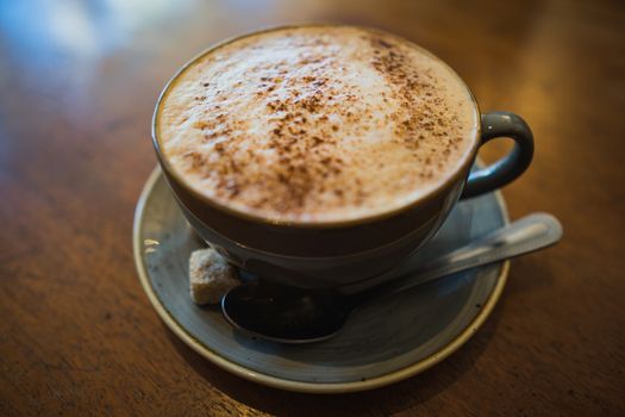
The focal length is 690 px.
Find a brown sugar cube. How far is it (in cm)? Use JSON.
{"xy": [210, 277], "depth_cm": 27.0}
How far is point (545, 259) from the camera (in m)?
0.310
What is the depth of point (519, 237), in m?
0.287
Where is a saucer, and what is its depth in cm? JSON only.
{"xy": [364, 333], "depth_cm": 26.4}
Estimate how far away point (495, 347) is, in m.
0.273
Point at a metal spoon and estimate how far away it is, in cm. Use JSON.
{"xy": [336, 306], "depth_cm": 27.2}
